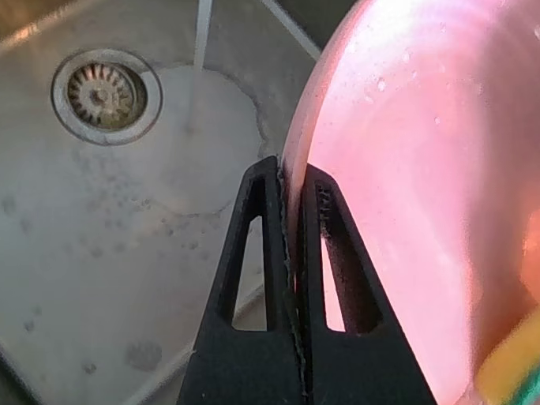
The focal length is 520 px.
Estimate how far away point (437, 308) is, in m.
0.192
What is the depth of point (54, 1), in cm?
56.1
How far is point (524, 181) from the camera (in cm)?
21.8
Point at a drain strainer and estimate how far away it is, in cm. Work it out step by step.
Location: (106, 88)
Endpoints: (52, 97), (161, 97)
Size in the image = 161 - 52 = 109 px
True size ~ 11.5 cm
Depth = focal length * true size / size in the image = 520 * 11.5 / 109 = 54.9 cm
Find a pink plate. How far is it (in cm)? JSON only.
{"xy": [457, 124], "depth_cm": 19.8}
